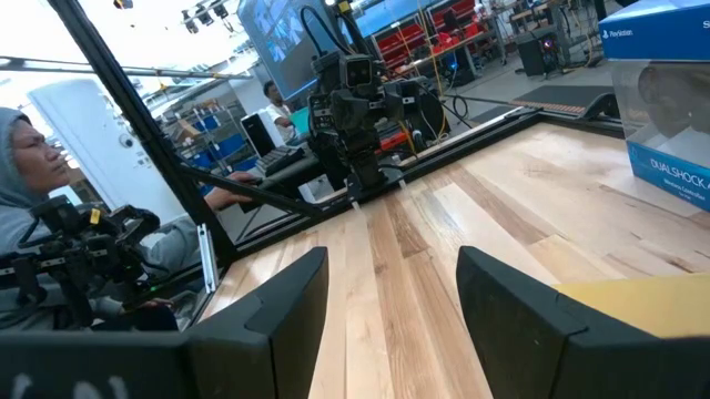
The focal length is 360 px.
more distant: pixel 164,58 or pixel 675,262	pixel 164,58
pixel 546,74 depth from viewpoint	427.3 centimetres
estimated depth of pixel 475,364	28.9 centimetres
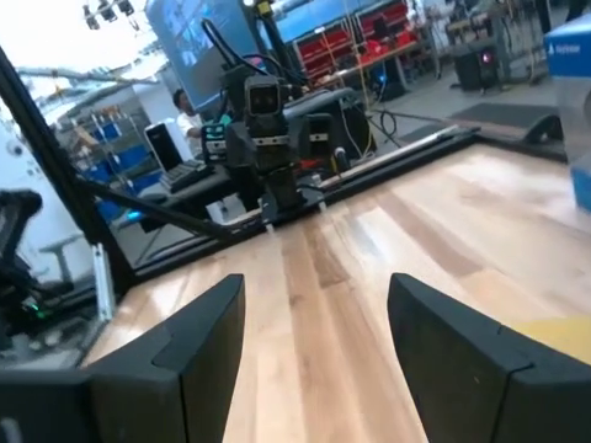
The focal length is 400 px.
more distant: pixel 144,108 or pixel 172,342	pixel 144,108
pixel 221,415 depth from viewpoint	8.0 centimetres
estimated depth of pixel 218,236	77.7 centimetres
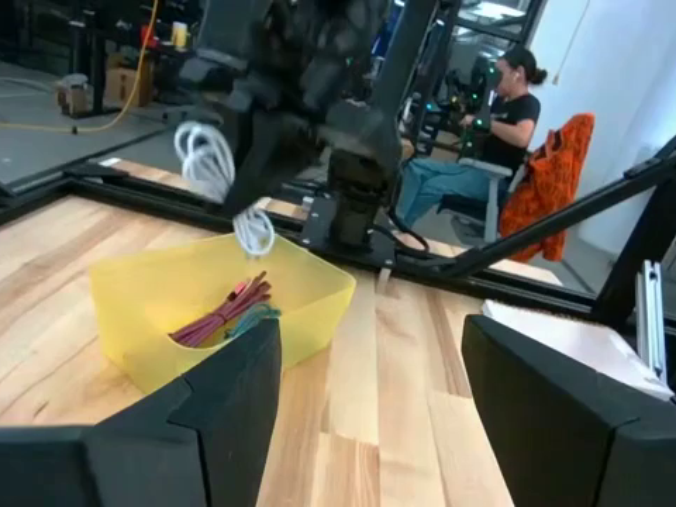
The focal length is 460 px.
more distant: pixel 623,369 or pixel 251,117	pixel 623,369
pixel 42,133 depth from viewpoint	325.1 centimetres
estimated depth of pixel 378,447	32.4 centimetres
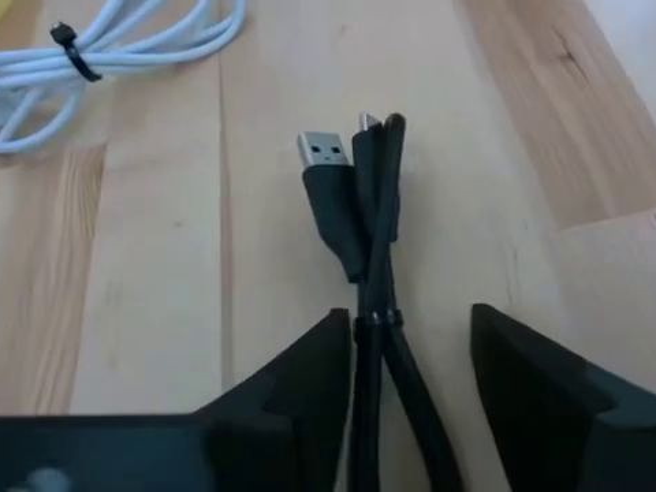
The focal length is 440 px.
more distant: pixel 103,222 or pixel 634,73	pixel 103,222
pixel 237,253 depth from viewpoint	12.5 centimetres
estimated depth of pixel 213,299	12.2 centimetres
